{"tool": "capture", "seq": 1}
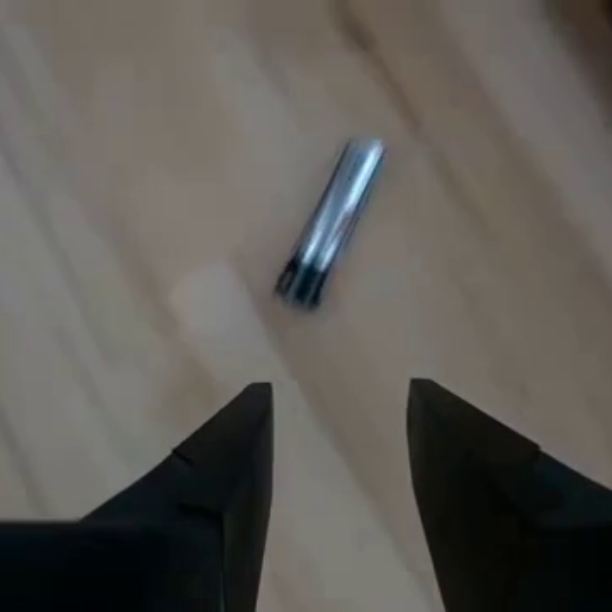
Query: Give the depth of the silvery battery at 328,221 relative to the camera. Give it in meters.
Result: 0.153 m
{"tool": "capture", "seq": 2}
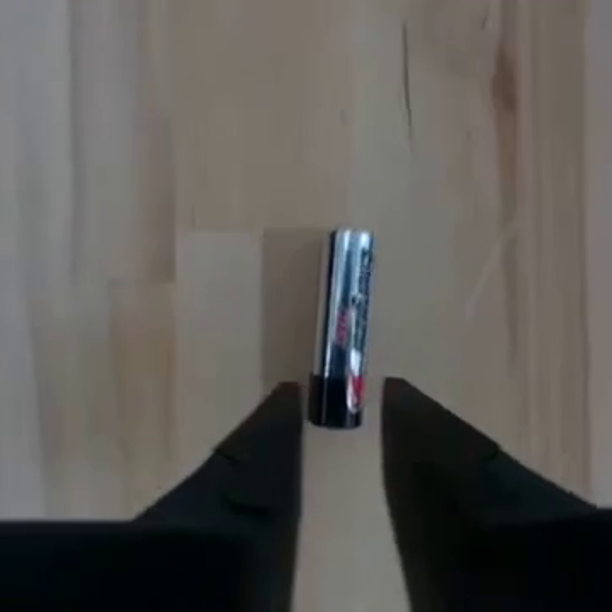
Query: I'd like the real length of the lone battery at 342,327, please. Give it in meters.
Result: 0.049 m
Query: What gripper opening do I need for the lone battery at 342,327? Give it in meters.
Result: 0.011 m
